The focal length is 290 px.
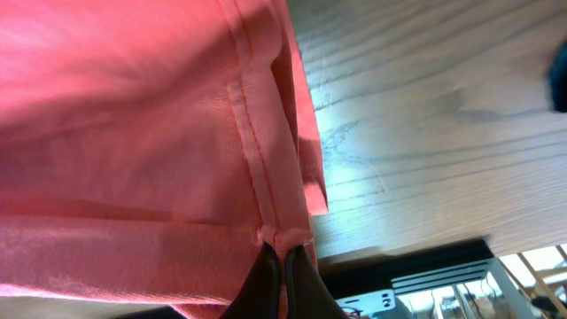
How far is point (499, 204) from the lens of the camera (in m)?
0.248

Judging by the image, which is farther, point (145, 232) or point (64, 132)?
point (145, 232)

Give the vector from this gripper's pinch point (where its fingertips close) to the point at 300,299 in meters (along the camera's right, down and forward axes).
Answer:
(0.004, -0.006, -0.035)

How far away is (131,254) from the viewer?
0.571 feet

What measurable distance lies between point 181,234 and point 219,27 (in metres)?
0.118

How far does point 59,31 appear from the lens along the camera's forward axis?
0.117 metres

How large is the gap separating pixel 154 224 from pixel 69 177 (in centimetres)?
5.4

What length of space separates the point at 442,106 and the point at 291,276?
0.478ft

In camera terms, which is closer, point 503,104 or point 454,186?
point 503,104

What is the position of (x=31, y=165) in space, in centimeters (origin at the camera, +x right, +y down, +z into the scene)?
(-13.9, 0.4, 15.9)

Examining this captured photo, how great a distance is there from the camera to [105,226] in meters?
0.173

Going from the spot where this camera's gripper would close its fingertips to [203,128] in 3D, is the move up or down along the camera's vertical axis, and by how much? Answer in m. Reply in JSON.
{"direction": "up", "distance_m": 0.051}

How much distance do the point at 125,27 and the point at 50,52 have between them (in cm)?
3.6

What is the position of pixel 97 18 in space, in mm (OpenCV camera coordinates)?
(-74, -57, 115)

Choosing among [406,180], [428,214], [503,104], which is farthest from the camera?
[428,214]

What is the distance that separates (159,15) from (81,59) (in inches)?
1.65

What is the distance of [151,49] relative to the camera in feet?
0.410

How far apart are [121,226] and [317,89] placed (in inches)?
5.56

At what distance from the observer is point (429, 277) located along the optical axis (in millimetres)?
303

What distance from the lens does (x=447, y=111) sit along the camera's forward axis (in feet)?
0.556

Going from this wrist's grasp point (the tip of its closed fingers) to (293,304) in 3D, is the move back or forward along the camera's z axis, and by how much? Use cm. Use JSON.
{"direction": "back", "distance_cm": 3.6}

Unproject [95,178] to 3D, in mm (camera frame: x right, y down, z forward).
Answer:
(-106, 12, 164)

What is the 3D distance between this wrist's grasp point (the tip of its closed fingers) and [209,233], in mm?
87

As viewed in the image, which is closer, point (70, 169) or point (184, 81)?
point (184, 81)

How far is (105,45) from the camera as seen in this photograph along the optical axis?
122mm

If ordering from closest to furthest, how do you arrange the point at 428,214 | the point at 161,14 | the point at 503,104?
the point at 161,14
the point at 503,104
the point at 428,214

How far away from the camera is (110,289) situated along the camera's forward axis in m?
0.176
